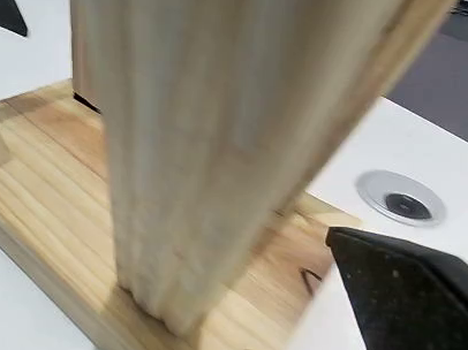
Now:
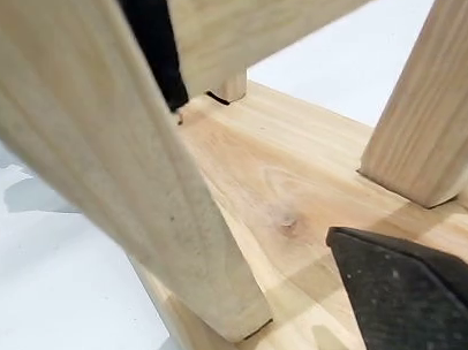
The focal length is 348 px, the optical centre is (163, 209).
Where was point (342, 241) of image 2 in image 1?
on the gripper
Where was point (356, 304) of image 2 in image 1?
on the gripper
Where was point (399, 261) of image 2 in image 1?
on the gripper
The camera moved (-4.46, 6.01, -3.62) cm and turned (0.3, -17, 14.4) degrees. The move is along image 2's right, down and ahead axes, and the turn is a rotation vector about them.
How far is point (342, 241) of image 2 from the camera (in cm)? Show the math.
Same point in image 1: it moves with the camera, so can't triangulate
Depth by eye ≈ 8.9 cm
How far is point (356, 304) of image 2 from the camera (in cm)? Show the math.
Same point in image 1: it moves with the camera, so can't triangulate
Depth by eye ≈ 8.5 cm
